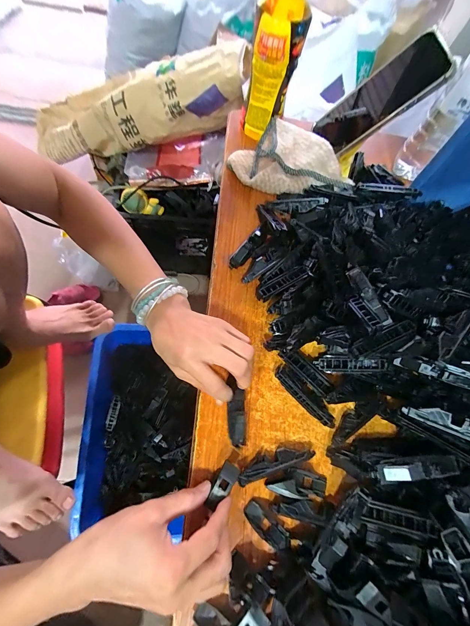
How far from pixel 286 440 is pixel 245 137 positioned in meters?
0.46

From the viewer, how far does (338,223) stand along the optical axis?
0.36m

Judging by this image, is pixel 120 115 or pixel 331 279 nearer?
pixel 331 279

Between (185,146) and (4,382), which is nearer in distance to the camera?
(4,382)

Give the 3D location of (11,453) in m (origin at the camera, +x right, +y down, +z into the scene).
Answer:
(-0.341, 0.214, 0.420)

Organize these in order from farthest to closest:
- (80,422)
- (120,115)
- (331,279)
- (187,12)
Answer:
(187,12), (80,422), (120,115), (331,279)

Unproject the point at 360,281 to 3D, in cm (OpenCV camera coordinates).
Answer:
(14.2, -3.5, 31.4)

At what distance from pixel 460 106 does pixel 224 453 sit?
0.53 m

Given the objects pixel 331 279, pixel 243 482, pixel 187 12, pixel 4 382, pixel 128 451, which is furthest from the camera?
pixel 187 12

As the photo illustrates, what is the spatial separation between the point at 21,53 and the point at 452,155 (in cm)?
217.4

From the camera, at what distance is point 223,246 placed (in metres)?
0.38

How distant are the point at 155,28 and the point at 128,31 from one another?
0.14 m

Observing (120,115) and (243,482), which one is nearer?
(243,482)

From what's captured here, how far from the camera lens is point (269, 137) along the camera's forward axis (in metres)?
0.45

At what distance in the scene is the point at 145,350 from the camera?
2.285ft

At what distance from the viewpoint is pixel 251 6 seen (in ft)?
2.85

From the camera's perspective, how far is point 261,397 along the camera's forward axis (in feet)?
1.02

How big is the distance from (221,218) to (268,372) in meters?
0.23

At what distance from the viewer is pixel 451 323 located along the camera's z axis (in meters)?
0.29

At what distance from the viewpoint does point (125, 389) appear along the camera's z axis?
662 mm

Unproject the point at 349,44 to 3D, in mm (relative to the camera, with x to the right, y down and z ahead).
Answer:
(313, -733, 755)

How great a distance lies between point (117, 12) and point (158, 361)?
4.160ft

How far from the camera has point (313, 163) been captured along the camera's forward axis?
1.312 ft
